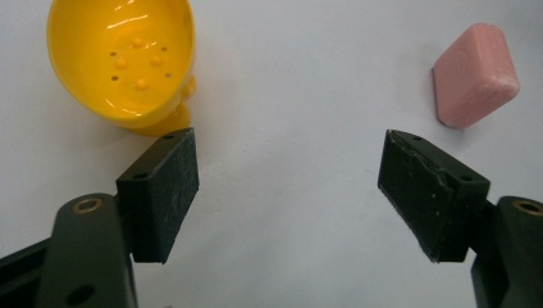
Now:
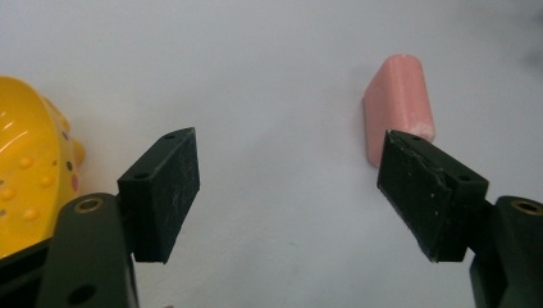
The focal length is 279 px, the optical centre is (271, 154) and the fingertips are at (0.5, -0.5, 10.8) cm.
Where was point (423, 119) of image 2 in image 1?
[508, 74]
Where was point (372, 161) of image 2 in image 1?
[442, 119]
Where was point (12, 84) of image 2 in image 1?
out of view
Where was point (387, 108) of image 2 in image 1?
[471, 65]
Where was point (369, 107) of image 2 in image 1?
[442, 72]
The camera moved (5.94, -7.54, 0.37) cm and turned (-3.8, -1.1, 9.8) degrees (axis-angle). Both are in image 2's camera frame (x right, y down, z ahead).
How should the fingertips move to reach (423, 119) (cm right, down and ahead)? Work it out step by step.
Match in image 1: (508, 74)
Lens distortion: small
Without the rotation = (508, 74) rotated by (3.8, 1.1, -9.8) degrees = (504, 10)
Shift in y = 10 − 119 = -109 px
Pixels from centre = 10 − 154 = -144 px
Depth = (focal length × move down − pixels from centre × move ahead) ÷ shift = (279 × (-7.54) − (-144) × 0.37) ÷ (-109) = (-2103.66 − (-53.28)) ÷ (-109) = -2050.38 ÷ (-109) = 18.8 cm
Right of the camera = (x − centre x) × depth ÷ focal length = (423 − 271) × 18.8 ÷ 279 = 10.2 cm
Down from the camera = (y − centre y) × depth ÷ focal length = (119 − 154) × 18.8 ÷ 279 = -2.4 cm
Offset = (right, down, depth) − fingertips = (10.2, -2.4, 18.8) − (0.5, -0.5, 10.8) = (9.7, -1.9, 8.0) cm
Is that point where the fingertips would close? no
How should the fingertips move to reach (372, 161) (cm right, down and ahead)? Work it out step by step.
Match in image 1: (442, 119)
Lens distortion: small
Without the rotation = (442, 119) rotated by (3.8, 1.1, -9.8) degrees = (442, 70)
Shift in y = 70 − 161 = -91 px
Pixels from centre = 70 − 154 = -84 px
Depth = (focal length × move down − pixels from centre × move ahead) ÷ shift = (279 × (-7.54) − (-84) × 0.37) ÷ (-91) = (-2103.66 − (-31.08)) ÷ (-91) = -2072.58 ÷ (-91) = 22.8 cm
Right of the camera = (x − centre x) × depth ÷ focal length = (372 − 271) × 22.8 ÷ 279 = 8.3 cm
Down from the camera = (y − centre y) × depth ÷ focal length = (161 − 154) × 22.8 ÷ 279 = 0.6 cm
Offset = (right, down, depth) − fingertips = (8.3, 0.6, 22.8) − (0.5, -0.5, 10.8) = (7.8, 1.1, 12.0) cm
Is that point where the fingertips would close? no
